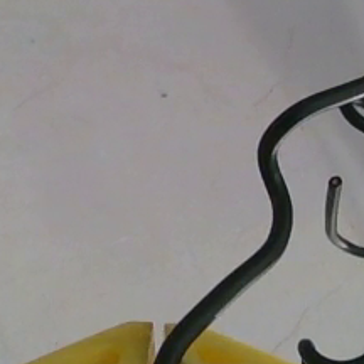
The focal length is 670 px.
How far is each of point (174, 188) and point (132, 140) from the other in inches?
1.44

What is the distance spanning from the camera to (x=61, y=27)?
360mm

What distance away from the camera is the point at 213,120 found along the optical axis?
414 mm

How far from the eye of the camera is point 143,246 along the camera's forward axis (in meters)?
0.36

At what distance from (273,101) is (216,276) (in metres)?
0.13

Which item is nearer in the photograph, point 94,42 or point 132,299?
point 132,299

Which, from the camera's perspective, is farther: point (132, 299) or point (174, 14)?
point (174, 14)

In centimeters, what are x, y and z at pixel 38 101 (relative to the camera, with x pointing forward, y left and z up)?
(34.0, 7.5, 4.2)

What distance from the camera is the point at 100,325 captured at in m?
0.33

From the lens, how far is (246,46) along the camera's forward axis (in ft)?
1.48

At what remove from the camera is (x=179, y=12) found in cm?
41.9

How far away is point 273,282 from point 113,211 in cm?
11.7

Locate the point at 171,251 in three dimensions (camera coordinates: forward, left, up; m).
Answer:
(0.370, 0.007, -0.037)

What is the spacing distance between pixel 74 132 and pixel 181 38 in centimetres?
10.7

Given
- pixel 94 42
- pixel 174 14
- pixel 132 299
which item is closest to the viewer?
pixel 132 299

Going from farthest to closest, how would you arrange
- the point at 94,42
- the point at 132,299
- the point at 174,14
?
the point at 174,14
the point at 94,42
the point at 132,299

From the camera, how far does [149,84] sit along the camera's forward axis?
389 millimetres

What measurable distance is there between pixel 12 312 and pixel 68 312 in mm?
29

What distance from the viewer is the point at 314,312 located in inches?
16.76

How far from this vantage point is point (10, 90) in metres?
0.33

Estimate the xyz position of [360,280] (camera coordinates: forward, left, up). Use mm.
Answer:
(461, -119, -65)

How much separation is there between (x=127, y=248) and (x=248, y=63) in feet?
0.54
